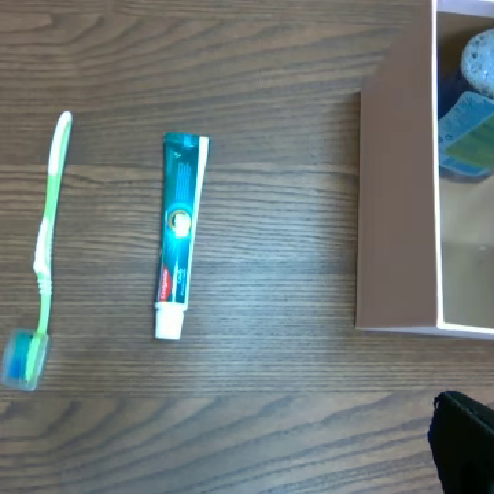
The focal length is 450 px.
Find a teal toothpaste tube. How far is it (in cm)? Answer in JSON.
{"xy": [184, 146], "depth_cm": 31.7}
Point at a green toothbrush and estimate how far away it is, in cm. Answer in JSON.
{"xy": [26, 350], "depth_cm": 27.8}
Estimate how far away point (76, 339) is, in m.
0.29
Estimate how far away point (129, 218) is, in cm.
31.2
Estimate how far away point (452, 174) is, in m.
0.34
